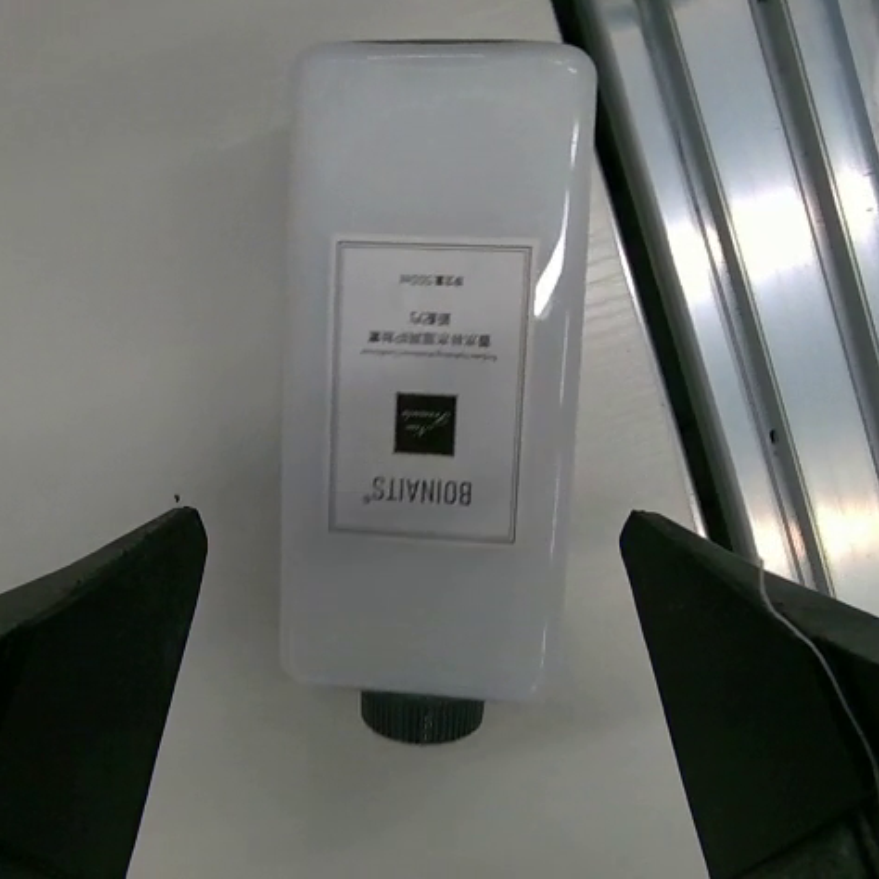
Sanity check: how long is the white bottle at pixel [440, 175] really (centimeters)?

It's about 16 cm long.

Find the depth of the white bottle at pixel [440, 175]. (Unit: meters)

Somewhere near 0.17 m.

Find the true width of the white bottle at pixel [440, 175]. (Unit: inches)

Close to 3 in.

